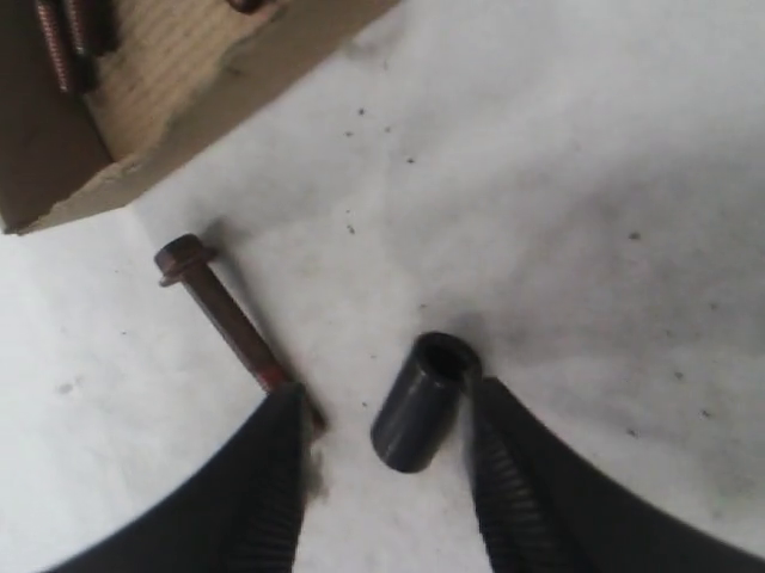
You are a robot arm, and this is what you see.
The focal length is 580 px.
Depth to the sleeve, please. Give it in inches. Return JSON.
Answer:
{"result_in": 5.4}
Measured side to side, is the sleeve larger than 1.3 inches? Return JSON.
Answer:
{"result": false}
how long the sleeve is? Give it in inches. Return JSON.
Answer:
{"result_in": 1.5}
